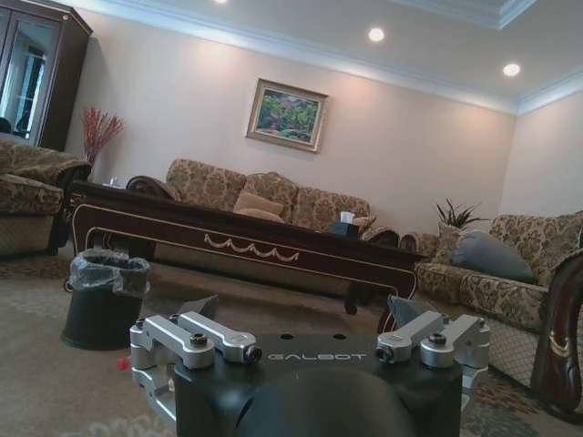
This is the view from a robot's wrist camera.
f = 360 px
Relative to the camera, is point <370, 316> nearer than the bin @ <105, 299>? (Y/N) N.
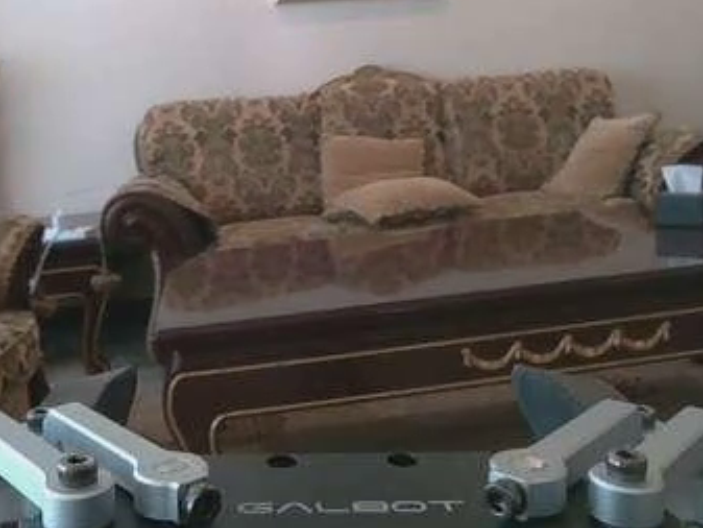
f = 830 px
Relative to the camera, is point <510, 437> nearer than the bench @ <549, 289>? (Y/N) N.
